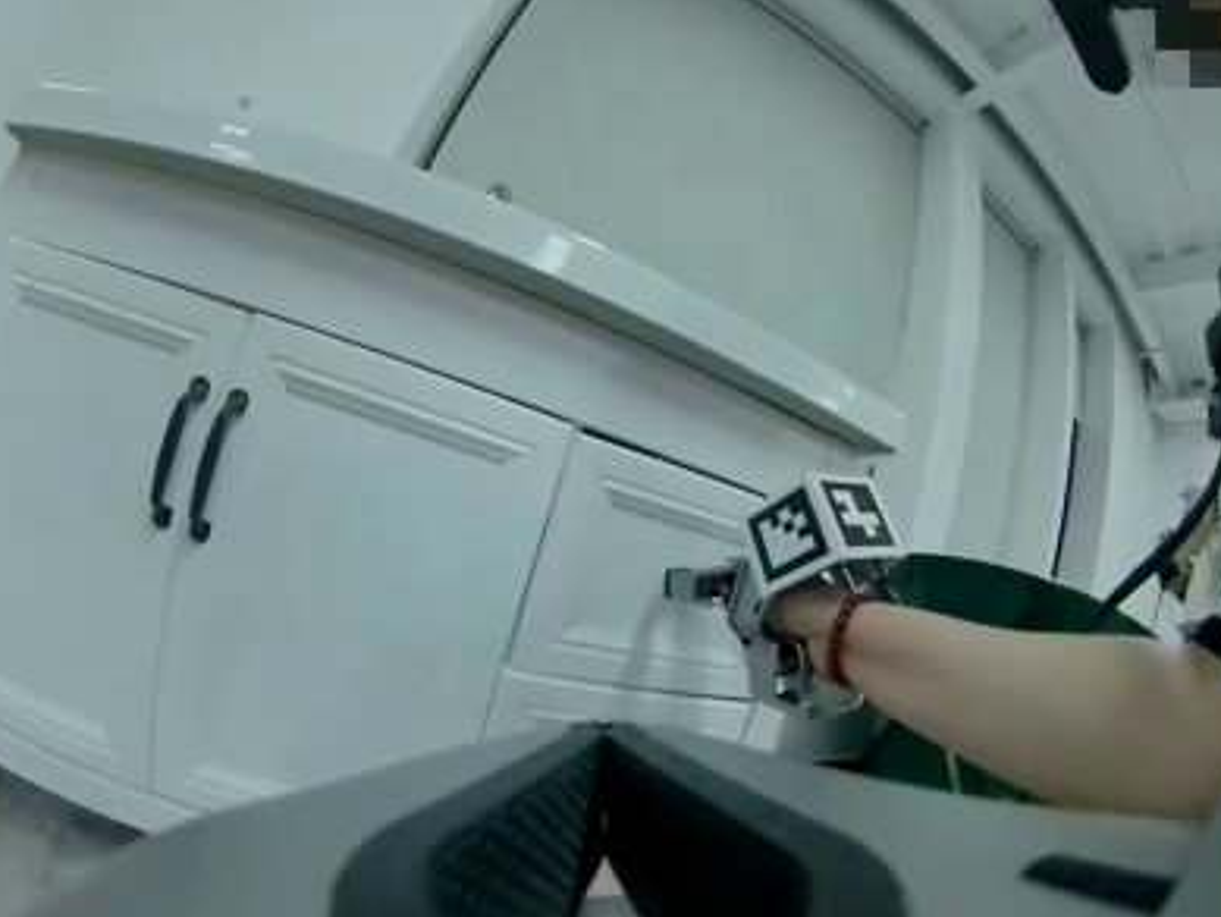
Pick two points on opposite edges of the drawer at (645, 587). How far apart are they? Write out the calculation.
Actual size ~ 21.9 cm
Edges: (626, 684), (670, 466)
Size in the image = sqrt((670 - 626)**2 + (684 - 466)**2) = 222 px
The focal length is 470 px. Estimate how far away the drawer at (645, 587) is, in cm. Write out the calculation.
Depth = focal length * actual size / size in the image = 470 * 21.9 / 222 = 46.4 cm
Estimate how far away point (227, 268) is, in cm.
30.5
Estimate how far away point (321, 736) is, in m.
0.353
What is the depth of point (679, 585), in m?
0.416
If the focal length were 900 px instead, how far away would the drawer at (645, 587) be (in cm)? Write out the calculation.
Depth = focal length * actual size / size in the image = 900 * 21.9 / 222 = 88.8 cm
